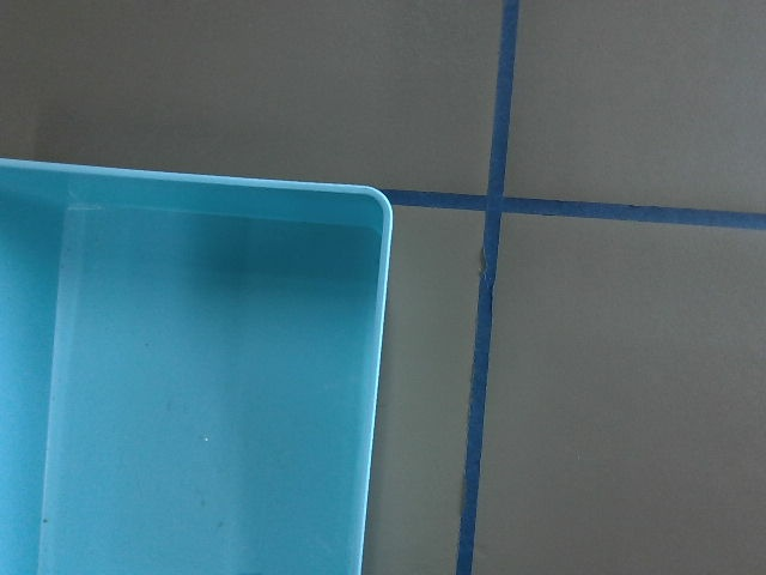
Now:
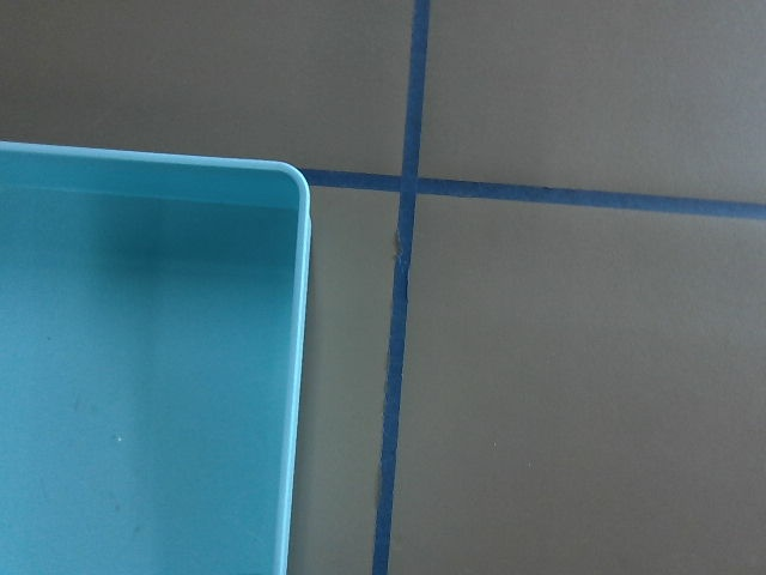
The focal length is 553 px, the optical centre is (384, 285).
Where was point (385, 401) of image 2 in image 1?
[470, 413]
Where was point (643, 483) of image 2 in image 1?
[733, 503]
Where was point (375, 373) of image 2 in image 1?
[460, 384]
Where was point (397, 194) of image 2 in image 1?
[483, 213]
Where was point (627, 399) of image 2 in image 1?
[716, 417]
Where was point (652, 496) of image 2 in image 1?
[743, 517]
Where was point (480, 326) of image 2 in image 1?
[564, 341]
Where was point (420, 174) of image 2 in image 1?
[506, 193]
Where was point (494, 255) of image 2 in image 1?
[579, 272]
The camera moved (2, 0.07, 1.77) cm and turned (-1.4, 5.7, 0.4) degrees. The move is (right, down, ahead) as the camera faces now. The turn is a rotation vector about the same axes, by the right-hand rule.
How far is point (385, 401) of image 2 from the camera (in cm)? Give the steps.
Match in image 1: (470, 413)
Lens distortion: small
Corrected for the turn = (470, 413) rotated by (1.4, -5.7, -0.4) degrees = (415, 397)
Parallax in x = 415 - 385 = 30 px
Pixels from centre = 415 - 384 = 31 px
Depth = (focal length * move right - pixels from centre * move ahead) / parallax = (553 * 2 - 31 * 1.77) / 30 = (1106 - 54.87) / 30 = 1051.13 / 30 = 35.0 cm
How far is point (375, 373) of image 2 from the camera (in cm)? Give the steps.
Match in image 1: (460, 384)
Lens distortion: small
Corrected for the turn = (460, 384) rotated by (1.4, -5.7, -0.4) degrees = (405, 369)
Parallax in x = 405 - 375 = 30 px
Pixels from centre = 405 - 384 = 21 px
Depth = (focal length * move right - pixels from centre * move ahead) / parallax = (553 * 2 - 21 * 1.77) / 30 = (1106 - 37.17) / 30 = 1068.83 / 30 = 35.6 cm
